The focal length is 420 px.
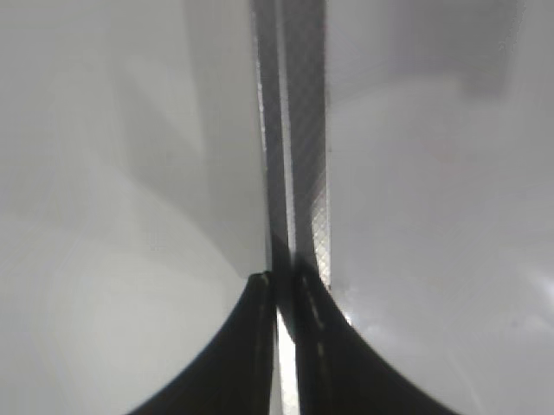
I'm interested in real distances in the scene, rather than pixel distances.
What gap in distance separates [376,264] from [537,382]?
0.249ft

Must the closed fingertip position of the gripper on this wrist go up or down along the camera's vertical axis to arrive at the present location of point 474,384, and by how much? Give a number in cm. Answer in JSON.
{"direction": "down", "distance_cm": 2.9}

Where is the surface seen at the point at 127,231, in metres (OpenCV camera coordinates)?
(-0.041, 0.010, 0.117)

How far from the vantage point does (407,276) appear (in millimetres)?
126

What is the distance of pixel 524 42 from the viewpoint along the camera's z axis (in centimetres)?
10.1

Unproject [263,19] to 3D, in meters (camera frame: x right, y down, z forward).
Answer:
(-0.003, -0.040, 0.098)

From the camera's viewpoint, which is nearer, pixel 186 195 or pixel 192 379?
pixel 192 379

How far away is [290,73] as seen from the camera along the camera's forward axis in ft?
0.335

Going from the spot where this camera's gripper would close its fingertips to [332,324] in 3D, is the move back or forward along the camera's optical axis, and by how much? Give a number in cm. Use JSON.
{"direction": "back", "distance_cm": 3.1}

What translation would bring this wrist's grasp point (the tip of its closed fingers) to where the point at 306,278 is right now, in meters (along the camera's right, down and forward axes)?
(0.005, -0.013, -0.009)

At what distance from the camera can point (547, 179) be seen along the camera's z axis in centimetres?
11.4

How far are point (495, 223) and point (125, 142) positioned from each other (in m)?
0.102

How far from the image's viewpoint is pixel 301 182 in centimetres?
11.3

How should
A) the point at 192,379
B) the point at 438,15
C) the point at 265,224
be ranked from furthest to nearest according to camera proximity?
1. the point at 265,224
2. the point at 438,15
3. the point at 192,379

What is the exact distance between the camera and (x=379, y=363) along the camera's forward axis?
0.076 meters

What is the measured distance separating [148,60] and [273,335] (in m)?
0.069

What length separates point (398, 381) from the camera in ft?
0.228

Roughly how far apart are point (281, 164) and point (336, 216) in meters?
0.021

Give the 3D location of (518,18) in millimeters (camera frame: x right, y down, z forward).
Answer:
(56, -40, 99)

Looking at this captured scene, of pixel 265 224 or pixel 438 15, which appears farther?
pixel 265 224

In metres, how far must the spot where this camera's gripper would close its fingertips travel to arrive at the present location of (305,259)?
0.017

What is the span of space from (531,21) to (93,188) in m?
0.115

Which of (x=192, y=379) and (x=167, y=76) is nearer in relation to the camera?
(x=192, y=379)

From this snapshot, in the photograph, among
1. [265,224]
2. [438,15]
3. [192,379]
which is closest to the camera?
[192,379]

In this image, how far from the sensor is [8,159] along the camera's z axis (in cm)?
10.9

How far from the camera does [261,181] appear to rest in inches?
4.48

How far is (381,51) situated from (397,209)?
4.2 centimetres
